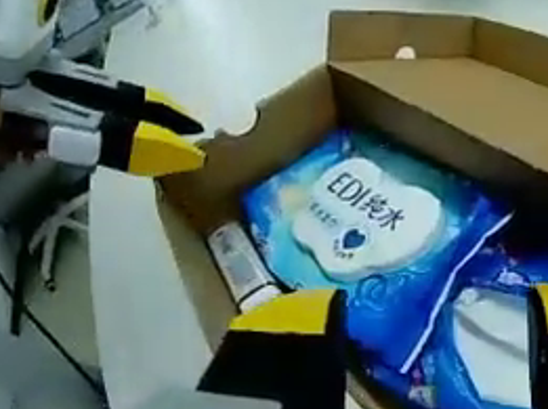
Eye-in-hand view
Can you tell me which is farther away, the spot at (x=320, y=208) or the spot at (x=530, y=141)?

spot at (x=320, y=208)

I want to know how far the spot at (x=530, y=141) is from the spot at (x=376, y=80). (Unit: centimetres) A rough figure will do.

11

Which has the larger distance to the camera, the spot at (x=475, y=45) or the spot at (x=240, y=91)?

spot at (x=240, y=91)

